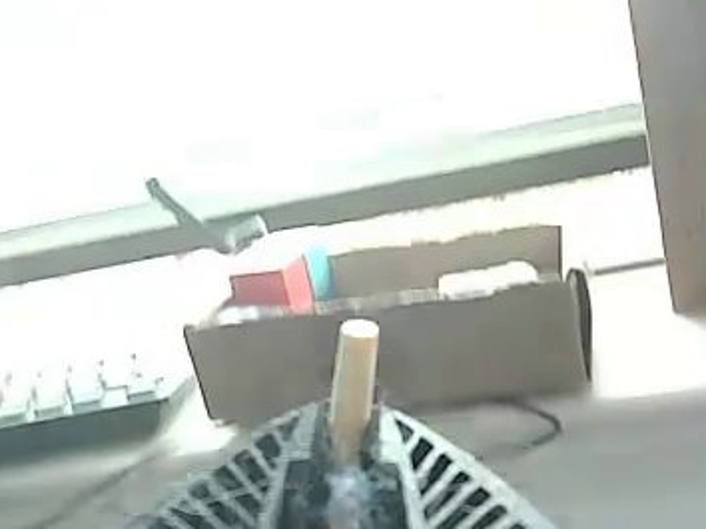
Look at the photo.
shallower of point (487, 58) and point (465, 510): point (465, 510)
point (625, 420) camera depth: 0.400 meters
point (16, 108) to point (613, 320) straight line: 0.534 meters
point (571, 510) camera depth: 0.438 meters
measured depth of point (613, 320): 0.454 meters
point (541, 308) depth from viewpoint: 0.364 meters
